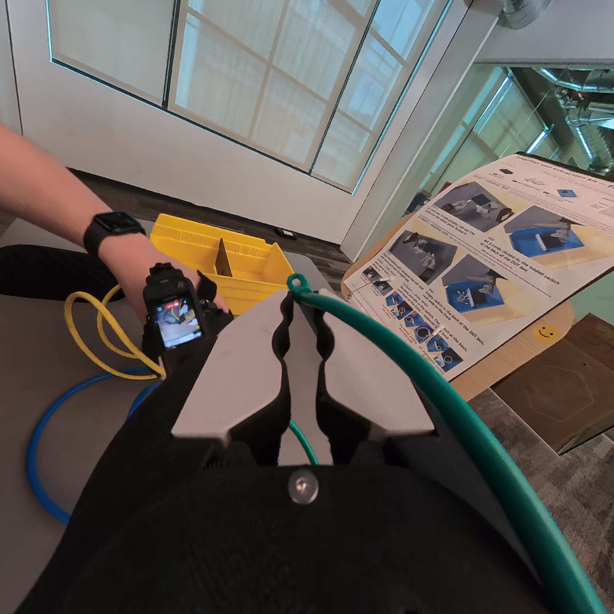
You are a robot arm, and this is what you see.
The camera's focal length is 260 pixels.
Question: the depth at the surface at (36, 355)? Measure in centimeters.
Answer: 33.4 centimeters

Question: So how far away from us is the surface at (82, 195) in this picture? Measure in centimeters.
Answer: 30.0 centimeters

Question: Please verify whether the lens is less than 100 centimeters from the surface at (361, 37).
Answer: No

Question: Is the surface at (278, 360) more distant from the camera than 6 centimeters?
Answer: Yes

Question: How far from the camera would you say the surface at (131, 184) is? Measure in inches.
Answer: 95.4 inches

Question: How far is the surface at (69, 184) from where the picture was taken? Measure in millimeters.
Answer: 296 millimeters

